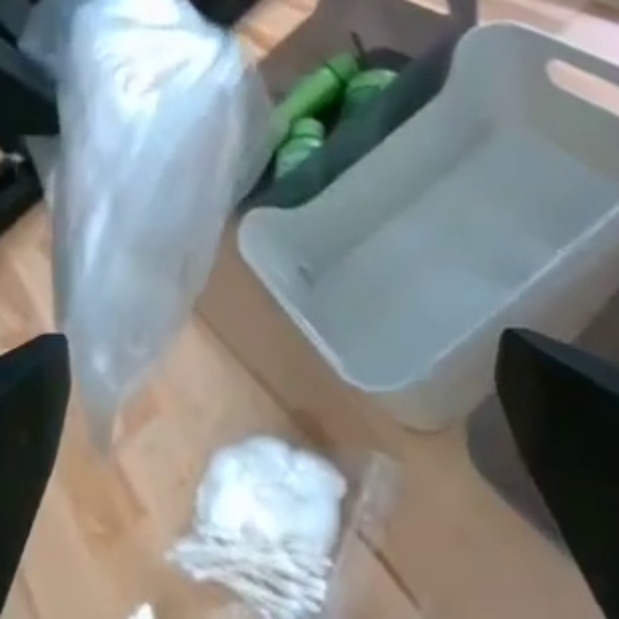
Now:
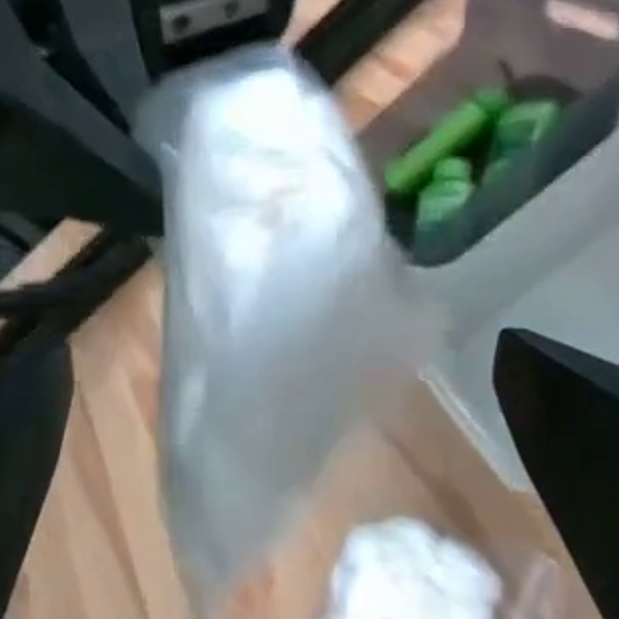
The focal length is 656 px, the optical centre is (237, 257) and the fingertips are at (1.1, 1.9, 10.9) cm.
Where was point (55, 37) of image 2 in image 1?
out of view
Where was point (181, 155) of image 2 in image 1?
[74, 59]
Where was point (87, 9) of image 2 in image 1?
out of view
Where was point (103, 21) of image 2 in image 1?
out of view
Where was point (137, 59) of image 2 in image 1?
out of view
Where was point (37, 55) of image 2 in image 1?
out of view
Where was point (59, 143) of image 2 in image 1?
out of view
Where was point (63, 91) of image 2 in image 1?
out of view
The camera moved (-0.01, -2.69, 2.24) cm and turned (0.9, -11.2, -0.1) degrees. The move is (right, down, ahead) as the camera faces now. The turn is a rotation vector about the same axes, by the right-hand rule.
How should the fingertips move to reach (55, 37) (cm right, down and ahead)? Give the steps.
Same point in image 1: out of view, so can't triangulate
Estimated depth ≈ 16.4 cm
Right of the camera = (x − centre x) × depth / focal length = (55 − 237) × 16.4 / 656 = -4.5 cm
Down from the camera = (y − centre y) × depth / focal length = (37 − 257) × 16.4 / 656 = -5.5 cm
Offset = (right, down, depth) − fingertips = (-4.5, -5.5, 16.4) − (1.1, 1.9, 10.9) = (-5.6, -7.4, 5.5) cm
Would the fingertips close on that exact spot? no
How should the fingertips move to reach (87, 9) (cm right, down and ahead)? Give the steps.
Same point in image 1: out of view, so can't triangulate
Estimated depth ≈ 16.1 cm
Right of the camera = (x − centre x) × depth / focal length = (87 − 237) × 16.1 / 656 = -3.7 cm
Down from the camera = (y − centre y) × depth / focal length = (9 − 257) × 16.1 / 656 = -6.1 cm
Offset = (right, down, depth) − fingertips = (-3.7, -6.1, 16.1) − (1.1, 1.9, 10.9) = (-4.8, -8.0, 5.2) cm
Would the fingertips close on that exact spot? no
